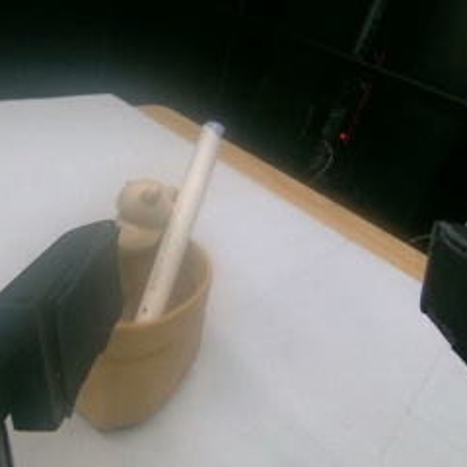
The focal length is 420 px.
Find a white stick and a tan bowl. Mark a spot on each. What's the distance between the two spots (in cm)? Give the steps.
White stick: pixel (203, 160), depth ≈ 20.4 cm
Tan bowl: pixel (143, 364), depth ≈ 17.8 cm
Difference in the image plane ≈ 9.3 cm
Depth difference = 20.4 − 17.8 = 2.6 cm
Straight-line distance = √(difference in the image plane² + depth difference²) = √(9.3² + 2.6²) = 9.7 cm
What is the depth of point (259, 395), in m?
0.242
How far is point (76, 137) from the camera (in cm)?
45.6
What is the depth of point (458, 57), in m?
1.416
